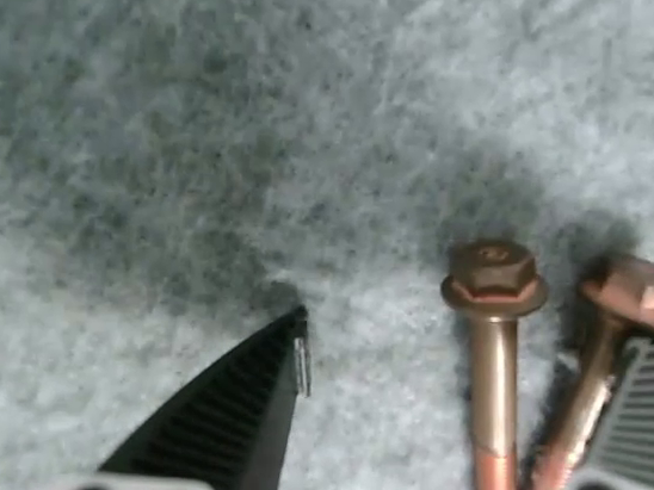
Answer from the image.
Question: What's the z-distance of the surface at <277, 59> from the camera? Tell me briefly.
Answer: Looks like 0.102 m.

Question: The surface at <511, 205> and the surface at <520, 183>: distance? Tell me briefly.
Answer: Roughly 0.005 m.

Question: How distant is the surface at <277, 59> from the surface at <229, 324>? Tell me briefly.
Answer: Approximately 0.056 m.

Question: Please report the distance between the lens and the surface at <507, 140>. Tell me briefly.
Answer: About 0.109 m.

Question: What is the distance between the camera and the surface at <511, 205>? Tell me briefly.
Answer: Looks like 0.113 m.

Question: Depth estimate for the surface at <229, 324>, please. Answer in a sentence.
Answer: I'd estimate 0.117 m.

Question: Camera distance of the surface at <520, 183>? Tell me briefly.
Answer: 0.112 m, roughly.

